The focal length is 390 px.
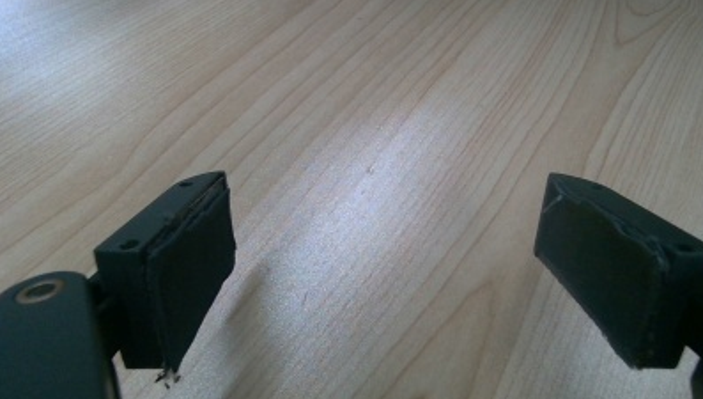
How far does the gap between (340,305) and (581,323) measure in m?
0.073

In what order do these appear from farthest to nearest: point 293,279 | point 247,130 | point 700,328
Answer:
point 247,130 > point 293,279 > point 700,328

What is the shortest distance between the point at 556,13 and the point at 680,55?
0.193ft

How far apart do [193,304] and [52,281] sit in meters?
0.024

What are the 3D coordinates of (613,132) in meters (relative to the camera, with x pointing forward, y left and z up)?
(0.150, -0.105, 0.027)

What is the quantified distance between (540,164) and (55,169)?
175mm

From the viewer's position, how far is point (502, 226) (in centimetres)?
12.9

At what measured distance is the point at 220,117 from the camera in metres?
0.149

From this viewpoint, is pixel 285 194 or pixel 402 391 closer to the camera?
pixel 402 391

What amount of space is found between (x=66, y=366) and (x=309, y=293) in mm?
70

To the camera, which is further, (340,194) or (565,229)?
(340,194)

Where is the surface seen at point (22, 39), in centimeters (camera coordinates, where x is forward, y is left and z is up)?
(16.7, 14.1, 6.8)

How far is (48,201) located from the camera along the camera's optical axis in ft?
0.428

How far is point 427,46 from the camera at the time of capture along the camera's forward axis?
172mm

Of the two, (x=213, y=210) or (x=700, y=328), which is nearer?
(x=700, y=328)

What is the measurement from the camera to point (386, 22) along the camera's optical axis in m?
0.179

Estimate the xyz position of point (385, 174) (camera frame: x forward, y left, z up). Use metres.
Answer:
(0.138, -0.012, 0.009)

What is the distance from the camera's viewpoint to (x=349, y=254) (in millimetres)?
124

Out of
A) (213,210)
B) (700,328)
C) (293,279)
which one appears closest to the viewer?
(700,328)

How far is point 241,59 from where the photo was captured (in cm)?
16.5

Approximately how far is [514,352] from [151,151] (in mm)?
138

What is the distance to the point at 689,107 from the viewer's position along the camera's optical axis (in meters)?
0.158

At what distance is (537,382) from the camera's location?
4.18 inches
